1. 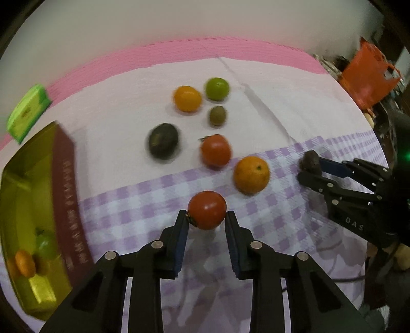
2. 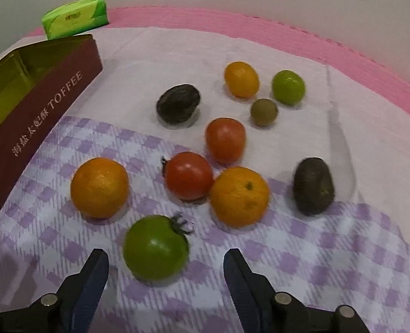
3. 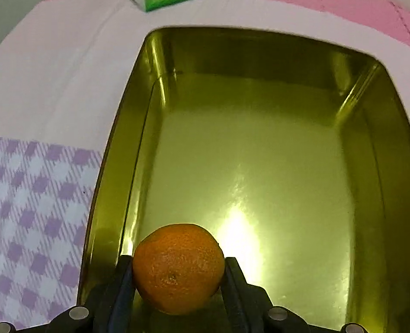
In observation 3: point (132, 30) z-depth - 24.0 cm
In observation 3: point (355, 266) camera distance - 14.1 cm
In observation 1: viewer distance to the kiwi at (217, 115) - 17.6 cm
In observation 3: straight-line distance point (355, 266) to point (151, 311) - 12.7 cm
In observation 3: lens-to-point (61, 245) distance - 14.6 cm
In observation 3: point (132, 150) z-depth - 15.5 cm
